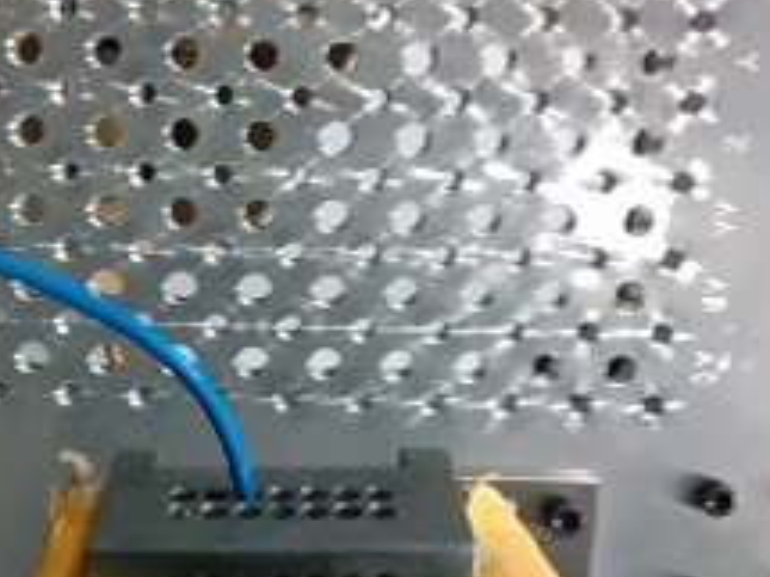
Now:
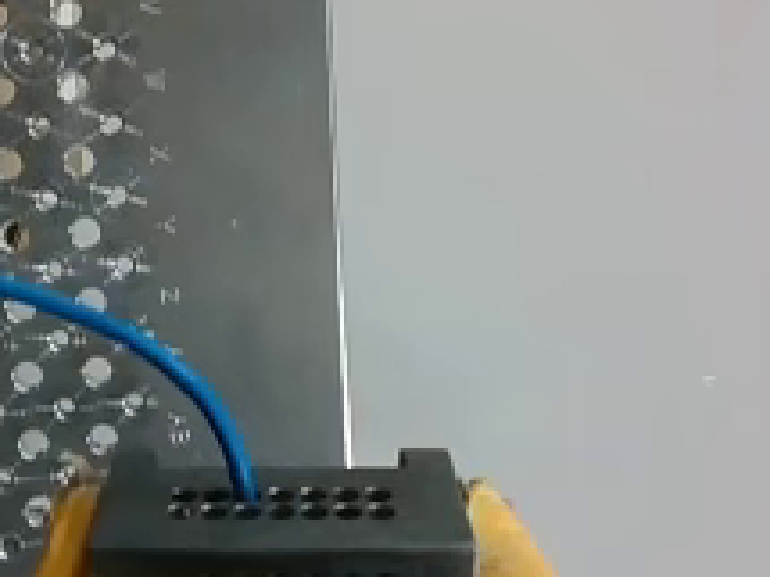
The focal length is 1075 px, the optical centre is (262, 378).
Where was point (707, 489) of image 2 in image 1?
out of view
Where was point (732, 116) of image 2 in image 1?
out of view
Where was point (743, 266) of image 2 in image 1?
out of view
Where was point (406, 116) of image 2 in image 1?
out of view
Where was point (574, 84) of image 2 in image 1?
out of view
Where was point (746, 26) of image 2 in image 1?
out of view
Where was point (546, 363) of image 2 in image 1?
out of view
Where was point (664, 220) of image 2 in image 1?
out of view
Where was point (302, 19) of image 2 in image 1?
out of view
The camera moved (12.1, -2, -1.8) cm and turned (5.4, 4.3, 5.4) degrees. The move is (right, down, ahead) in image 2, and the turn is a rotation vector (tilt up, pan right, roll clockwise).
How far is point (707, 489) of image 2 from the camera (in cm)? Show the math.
Match in image 1: out of view, so can't triangulate
Depth ≈ 34.0 cm
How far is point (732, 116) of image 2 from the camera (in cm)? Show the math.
Match in image 1: out of view, so can't triangulate
Depth ≈ 32.3 cm
